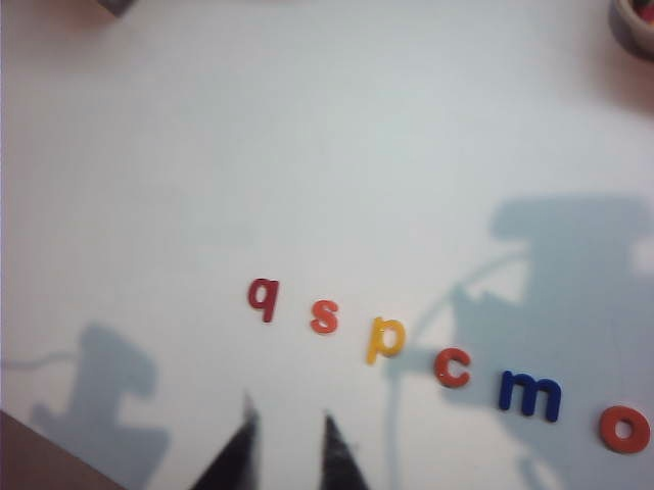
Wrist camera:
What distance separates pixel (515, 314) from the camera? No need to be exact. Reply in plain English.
In this image, the depth of pixel (515, 314) is roughly 29 cm.
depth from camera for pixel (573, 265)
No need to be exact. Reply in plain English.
The distance between the camera and pixel (573, 265) comes out to 29 cm.
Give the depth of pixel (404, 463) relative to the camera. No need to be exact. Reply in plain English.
Looking through the camera, pixel (404, 463) is about 30 cm away.
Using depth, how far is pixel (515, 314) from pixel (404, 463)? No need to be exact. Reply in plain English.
Pixel (404, 463) lies at a distance from pixel (515, 314) of about 12 cm.
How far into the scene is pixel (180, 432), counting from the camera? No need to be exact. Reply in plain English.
Pixel (180, 432) has a depth from the camera of 36 cm.
